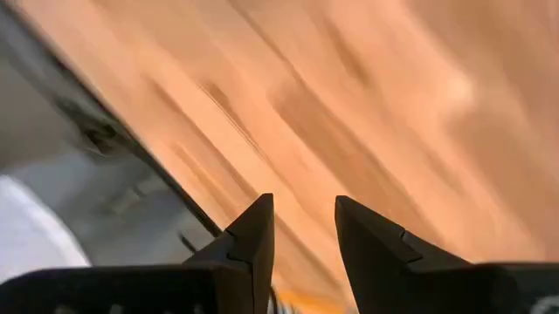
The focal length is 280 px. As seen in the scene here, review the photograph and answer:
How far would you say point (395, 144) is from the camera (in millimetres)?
232

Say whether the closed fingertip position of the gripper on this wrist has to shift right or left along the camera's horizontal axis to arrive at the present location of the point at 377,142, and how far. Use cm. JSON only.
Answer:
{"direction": "right", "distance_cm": 6.7}

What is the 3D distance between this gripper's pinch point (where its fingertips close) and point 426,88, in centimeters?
15.1

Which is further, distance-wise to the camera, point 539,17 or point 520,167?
point 520,167

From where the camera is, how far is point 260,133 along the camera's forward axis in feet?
0.93

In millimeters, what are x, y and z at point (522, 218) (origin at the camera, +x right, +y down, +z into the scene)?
(182, 47, 214)

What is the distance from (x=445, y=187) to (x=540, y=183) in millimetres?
60

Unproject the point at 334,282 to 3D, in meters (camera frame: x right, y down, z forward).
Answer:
(0.057, 0.144, 0.325)

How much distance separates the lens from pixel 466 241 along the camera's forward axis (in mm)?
240

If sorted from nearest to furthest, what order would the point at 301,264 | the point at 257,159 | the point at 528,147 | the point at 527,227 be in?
the point at 528,147 → the point at 527,227 → the point at 257,159 → the point at 301,264

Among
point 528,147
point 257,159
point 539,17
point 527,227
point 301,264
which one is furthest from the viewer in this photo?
point 301,264

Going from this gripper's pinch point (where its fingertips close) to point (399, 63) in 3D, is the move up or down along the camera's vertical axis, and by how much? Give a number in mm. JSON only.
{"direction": "up", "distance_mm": 87}

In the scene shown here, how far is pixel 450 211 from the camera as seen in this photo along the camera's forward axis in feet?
0.77

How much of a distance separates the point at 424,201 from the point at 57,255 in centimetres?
64.6

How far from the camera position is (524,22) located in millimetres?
170

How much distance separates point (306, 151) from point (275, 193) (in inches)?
2.58

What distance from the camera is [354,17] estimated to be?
20.8 cm

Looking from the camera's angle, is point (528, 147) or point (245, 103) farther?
point (245, 103)

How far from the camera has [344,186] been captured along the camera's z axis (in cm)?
26.9

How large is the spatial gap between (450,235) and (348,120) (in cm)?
13.4

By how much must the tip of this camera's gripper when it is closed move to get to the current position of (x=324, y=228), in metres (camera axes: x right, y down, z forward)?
(0.031, 0.057, 0.190)

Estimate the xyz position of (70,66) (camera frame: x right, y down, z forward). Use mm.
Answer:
(-283, -119, 369)

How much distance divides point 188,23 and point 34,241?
0.54m

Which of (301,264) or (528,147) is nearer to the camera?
(528,147)

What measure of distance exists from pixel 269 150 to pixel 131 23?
200 mm

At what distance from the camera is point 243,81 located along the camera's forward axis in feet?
0.88

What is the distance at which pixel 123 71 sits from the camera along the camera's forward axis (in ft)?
1.09
